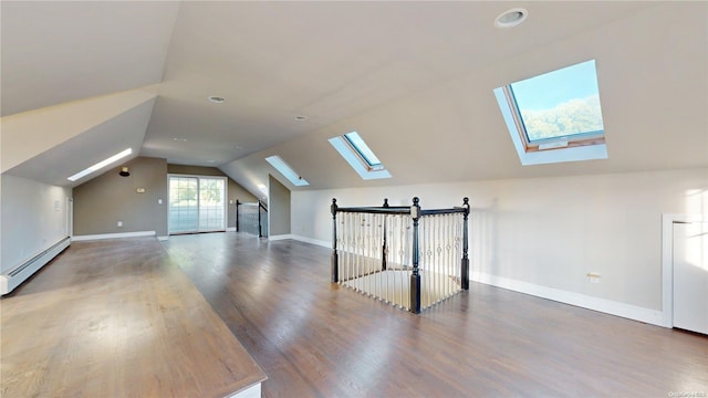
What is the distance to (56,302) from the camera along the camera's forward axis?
3.07 metres

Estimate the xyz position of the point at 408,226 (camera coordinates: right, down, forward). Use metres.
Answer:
(0.89, 0.44, 4.64)

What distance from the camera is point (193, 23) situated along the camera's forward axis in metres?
1.97

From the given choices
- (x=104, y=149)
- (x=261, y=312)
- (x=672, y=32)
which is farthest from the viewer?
(x=104, y=149)

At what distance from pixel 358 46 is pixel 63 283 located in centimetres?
476

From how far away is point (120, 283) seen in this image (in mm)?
3779

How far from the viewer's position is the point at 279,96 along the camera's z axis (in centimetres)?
344

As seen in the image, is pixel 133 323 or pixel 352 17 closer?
pixel 352 17

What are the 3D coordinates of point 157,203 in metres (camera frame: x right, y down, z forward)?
(-5.71, 0.14, 8.27)

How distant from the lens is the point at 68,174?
17.0ft

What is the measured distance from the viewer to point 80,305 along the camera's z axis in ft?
9.80

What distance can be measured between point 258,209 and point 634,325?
8.83 meters

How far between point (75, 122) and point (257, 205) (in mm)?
6645

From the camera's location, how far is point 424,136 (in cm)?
397

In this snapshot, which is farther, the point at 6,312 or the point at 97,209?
the point at 97,209

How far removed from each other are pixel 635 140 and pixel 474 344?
245 cm

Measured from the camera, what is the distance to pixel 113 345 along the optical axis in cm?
217

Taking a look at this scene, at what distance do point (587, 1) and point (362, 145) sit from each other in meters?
3.94

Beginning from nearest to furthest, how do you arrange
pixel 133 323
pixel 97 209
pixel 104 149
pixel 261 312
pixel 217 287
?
pixel 133 323
pixel 261 312
pixel 217 287
pixel 104 149
pixel 97 209

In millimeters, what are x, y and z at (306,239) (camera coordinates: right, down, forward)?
(-1339, 1150, 8109)

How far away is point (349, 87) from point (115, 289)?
3779mm

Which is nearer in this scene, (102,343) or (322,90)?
(102,343)

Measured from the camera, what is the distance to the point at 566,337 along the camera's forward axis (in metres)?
2.58
